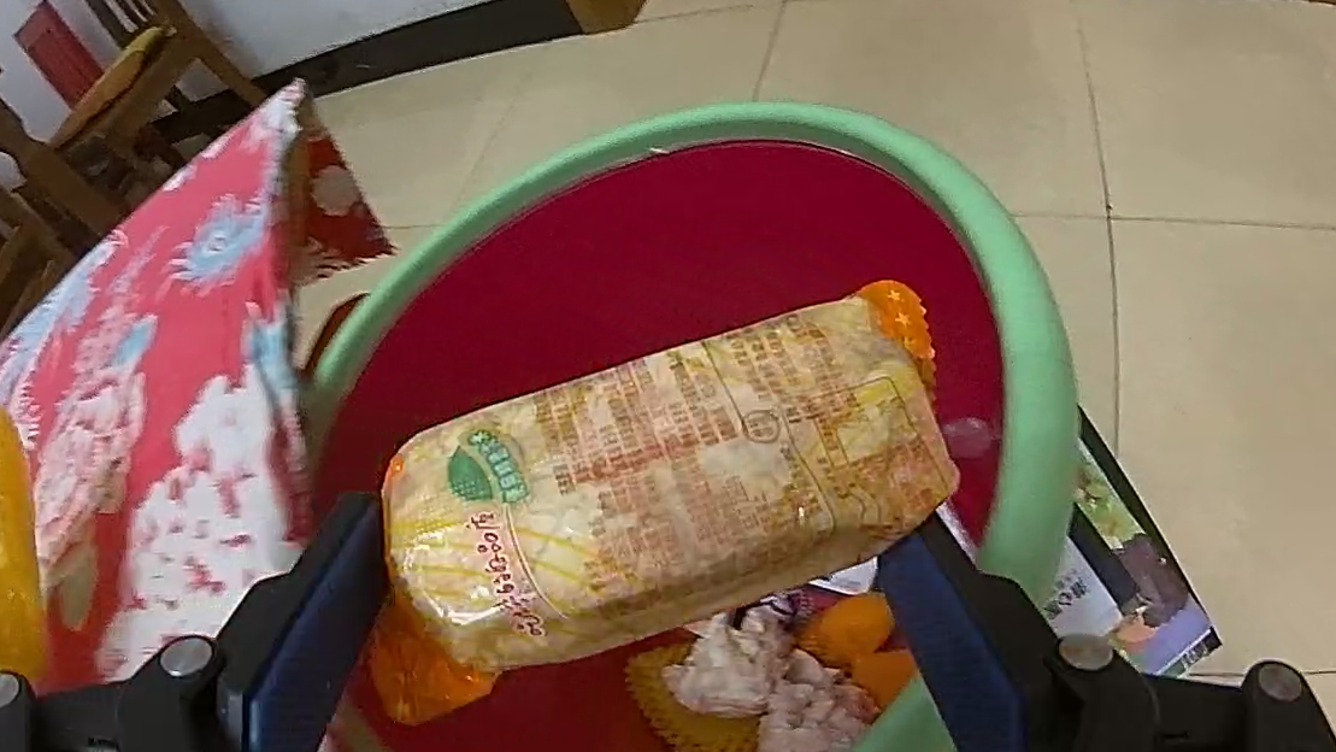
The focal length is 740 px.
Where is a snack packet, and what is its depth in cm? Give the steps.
Pixel: (581, 517)
Endpoints: (629, 363), (709, 614)
Span in the image = sqrt((709 - 629)^2 + (614 - 363)^2) = 263 px
Physical span: about 4.0 cm
Depth = focal length * physical span / span in the image = 740 * 4.0 / 263 = 11.3 cm
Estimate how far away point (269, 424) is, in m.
0.221
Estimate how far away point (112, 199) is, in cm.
131.5
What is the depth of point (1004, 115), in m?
0.879
